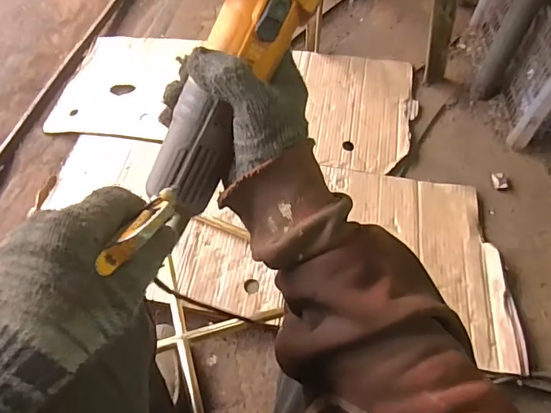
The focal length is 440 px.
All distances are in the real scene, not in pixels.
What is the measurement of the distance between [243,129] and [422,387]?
0.637 ft

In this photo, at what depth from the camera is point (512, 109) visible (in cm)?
91.8

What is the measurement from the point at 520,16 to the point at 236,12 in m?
0.680

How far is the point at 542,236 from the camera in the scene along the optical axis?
32.84 inches

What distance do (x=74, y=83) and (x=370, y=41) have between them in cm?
73.6

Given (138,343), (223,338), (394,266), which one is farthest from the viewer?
(223,338)

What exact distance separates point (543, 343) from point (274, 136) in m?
0.632

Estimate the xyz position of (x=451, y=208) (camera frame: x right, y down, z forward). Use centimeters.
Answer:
(31.6, -0.3, 84.9)

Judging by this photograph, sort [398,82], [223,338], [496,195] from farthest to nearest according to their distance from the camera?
[398,82] → [496,195] → [223,338]

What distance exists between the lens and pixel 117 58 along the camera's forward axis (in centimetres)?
107.0

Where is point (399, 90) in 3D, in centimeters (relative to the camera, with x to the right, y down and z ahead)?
(26.8, -25.9, 97.2)

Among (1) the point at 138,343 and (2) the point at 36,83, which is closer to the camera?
(1) the point at 138,343

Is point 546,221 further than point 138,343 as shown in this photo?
Yes

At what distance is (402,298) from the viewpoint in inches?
12.21

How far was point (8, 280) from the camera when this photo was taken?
252 millimetres

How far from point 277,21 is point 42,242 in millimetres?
214

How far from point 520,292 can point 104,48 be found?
1.057 m

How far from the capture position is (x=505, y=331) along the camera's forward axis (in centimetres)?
73.2

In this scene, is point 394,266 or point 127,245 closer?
point 127,245

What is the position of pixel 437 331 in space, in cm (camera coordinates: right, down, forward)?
(10.4, 7.8, 31.3)

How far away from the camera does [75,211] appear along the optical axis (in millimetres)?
262

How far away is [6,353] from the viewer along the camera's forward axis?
0.238 metres

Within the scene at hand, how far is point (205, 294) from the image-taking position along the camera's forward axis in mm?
765
